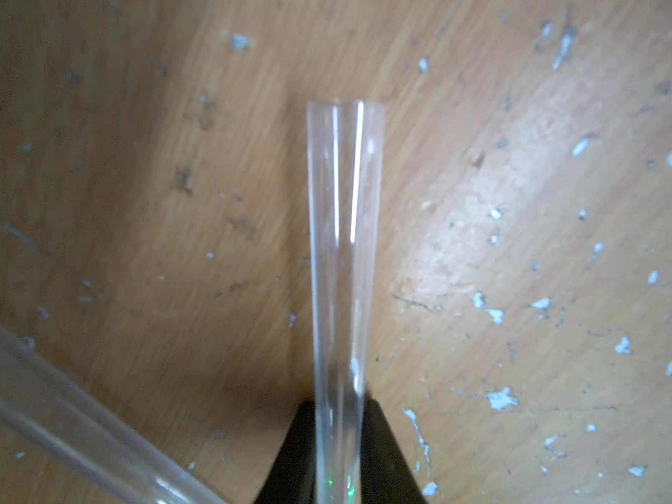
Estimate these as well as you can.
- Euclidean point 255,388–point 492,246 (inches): 3.1
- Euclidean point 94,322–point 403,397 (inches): 3.7
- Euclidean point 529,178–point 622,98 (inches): 0.9
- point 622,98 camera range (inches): 2.5
